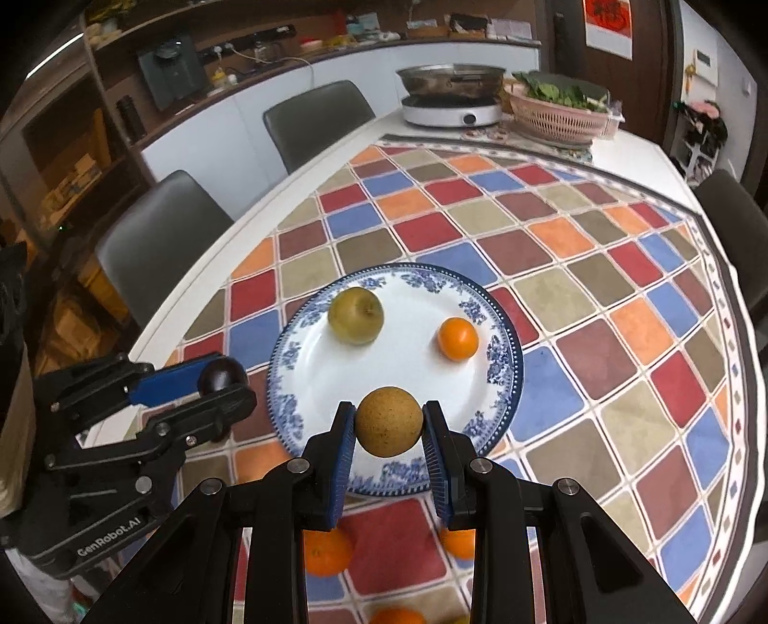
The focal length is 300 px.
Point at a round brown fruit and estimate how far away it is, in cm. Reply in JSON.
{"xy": [389, 421], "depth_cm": 10.5}
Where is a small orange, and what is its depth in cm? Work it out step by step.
Location: (458, 338)
Endpoints: (450, 318), (464, 361)
Span in pixels = √((464 - 450)² + (361 - 318)²) = 45 px
True span ≈ 3.6 cm
Depth = focal length × true span / span in pixels = 300 × 3.6 / 45 = 24.0 cm
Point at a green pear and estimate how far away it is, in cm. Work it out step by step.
Location: (356, 315)
Endpoints: (356, 286), (356, 346)
Span in pixels = 346 - 286 = 60 px
True span ≈ 5.1 cm
Depth = focal length × true span / span in pixels = 300 × 5.1 / 60 = 25.5 cm
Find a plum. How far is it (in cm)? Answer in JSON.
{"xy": [221, 376], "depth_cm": 12.9}
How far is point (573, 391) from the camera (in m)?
0.208
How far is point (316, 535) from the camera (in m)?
0.155
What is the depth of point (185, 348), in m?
0.310
